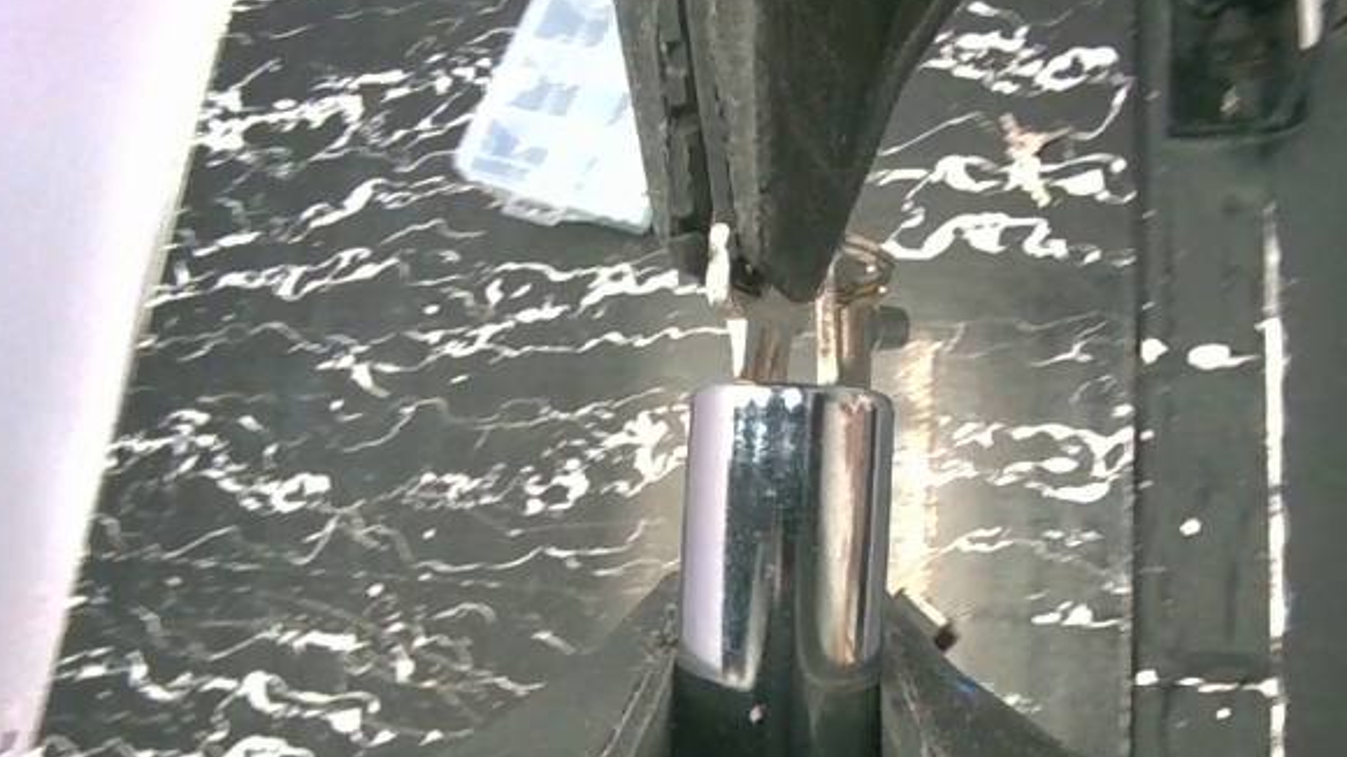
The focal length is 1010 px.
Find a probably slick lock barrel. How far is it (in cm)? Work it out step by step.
Location: (790, 444)
Edge pixels: (677, 672), (876, 680)
Apparent span = √((876 - 677)² + (680 - 672)²) = 199 px
Physical span ≈ 2.1 cm
Depth = focal length · physical span / apparent span = 1010 · 2.1 / 199 = 10.7 cm
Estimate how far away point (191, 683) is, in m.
0.647
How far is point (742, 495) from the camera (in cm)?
9.8
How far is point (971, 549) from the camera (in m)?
0.525
